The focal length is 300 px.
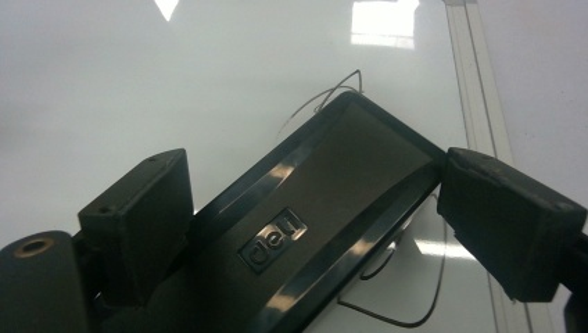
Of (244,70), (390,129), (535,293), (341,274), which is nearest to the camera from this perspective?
(535,293)

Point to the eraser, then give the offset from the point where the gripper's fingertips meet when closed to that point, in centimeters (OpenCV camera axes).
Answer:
(326, 201), offset (0.2, 0.5, -1.5)

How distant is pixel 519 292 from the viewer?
6.8cm

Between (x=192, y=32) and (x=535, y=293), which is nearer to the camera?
(x=535, y=293)

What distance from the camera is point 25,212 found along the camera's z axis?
14.0 cm

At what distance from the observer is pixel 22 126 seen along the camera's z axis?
0.539 ft

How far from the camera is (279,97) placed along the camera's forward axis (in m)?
0.159

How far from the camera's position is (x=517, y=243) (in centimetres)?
6.8

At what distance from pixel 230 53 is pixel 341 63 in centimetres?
6.6

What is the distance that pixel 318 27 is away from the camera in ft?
0.599

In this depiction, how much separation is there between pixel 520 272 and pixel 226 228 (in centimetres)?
7.3

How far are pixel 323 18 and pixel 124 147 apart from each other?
13.7cm

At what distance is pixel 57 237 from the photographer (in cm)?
6.4

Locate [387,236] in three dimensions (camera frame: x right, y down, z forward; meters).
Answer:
(0.029, 0.021, 0.091)

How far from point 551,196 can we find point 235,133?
124 mm

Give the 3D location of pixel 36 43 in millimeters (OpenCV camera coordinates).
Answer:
(-167, -80, 195)

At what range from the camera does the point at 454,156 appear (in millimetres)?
88

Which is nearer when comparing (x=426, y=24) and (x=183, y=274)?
(x=183, y=274)
